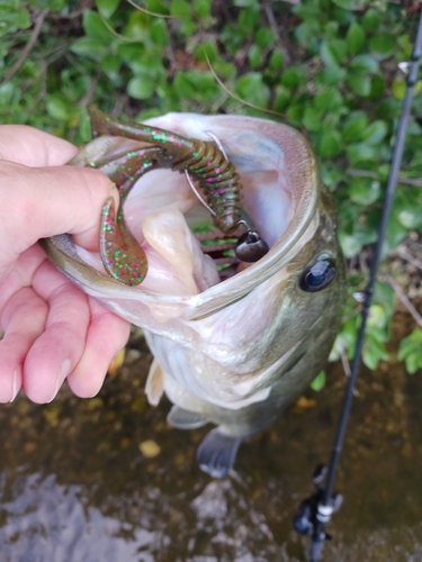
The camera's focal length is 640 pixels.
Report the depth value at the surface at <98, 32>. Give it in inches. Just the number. 14.7
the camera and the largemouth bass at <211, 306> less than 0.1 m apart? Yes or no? No
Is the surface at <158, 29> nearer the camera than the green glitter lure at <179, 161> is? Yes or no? No
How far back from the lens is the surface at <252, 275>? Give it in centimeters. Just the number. 24.8
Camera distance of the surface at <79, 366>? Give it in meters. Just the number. 0.280
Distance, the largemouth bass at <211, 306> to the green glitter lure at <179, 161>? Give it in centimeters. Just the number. 6.6
